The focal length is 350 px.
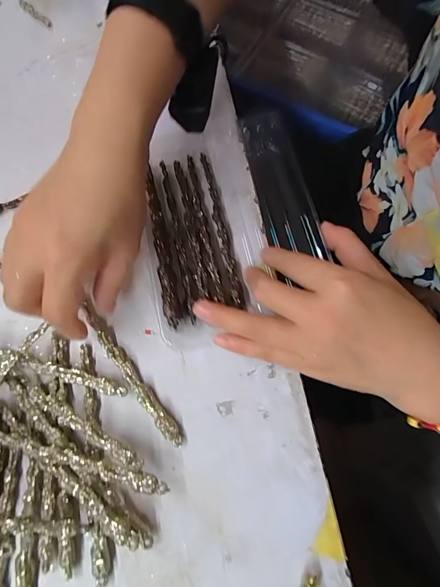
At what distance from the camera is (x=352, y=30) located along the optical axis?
0.76 metres

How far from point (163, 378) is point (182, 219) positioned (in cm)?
13.2

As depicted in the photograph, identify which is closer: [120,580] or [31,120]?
[120,580]

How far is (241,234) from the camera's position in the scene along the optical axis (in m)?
0.31

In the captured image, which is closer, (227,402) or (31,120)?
(227,402)

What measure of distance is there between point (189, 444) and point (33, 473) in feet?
0.37

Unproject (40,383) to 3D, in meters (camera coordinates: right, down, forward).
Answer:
(-0.140, 0.066, 0.275)

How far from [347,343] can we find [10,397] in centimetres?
25.1

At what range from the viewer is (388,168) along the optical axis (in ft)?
0.98

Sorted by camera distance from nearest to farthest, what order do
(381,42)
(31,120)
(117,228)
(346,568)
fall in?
(117,228) < (346,568) < (31,120) < (381,42)

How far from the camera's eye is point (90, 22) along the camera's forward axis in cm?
36.0

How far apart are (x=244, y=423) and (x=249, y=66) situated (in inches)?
30.17

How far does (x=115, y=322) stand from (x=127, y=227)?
9.3 cm

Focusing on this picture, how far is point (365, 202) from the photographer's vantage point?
0.35 meters

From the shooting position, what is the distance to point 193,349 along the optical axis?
0.29m

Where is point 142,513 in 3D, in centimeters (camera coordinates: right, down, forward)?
(-5.6, 15.1, 26.1)

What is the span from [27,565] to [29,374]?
122mm

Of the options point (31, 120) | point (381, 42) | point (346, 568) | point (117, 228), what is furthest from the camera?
point (381, 42)

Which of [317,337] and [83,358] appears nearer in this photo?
[317,337]

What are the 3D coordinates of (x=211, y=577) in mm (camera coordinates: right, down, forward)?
(-7, 185, 252)

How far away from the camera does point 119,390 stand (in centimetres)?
26.6

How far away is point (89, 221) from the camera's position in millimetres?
208

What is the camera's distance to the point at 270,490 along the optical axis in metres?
0.26
